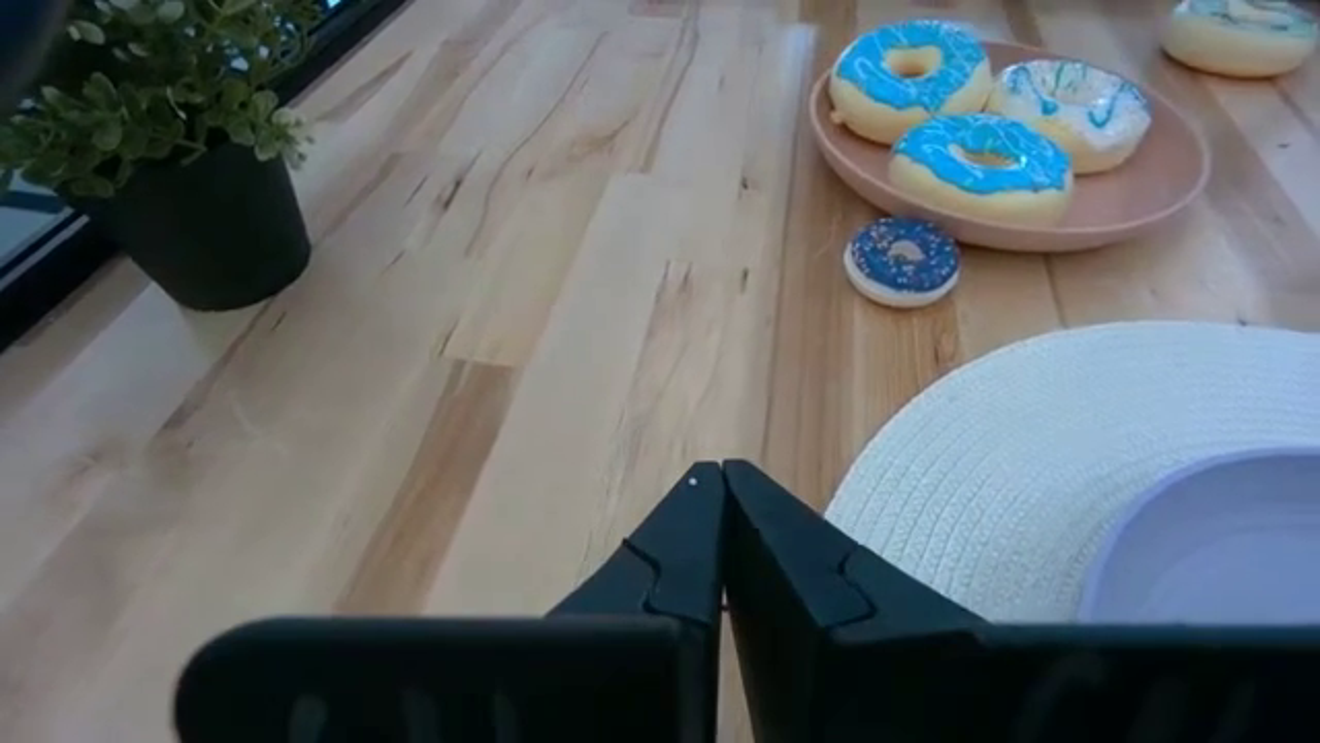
Input: Trimming the image upward from its lower edge, which of the tiny blue sprinkled donut at (900, 256) or the white donut at (1069, 100) is the last to be trimmed off? Format: JSON
Output: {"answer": "the white donut"}
Input: Would the purple plate at (1207, 560) be cut away before the middle if you cropped the photo bit by bit from its left side? Format: JSON
Output: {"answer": "no"}
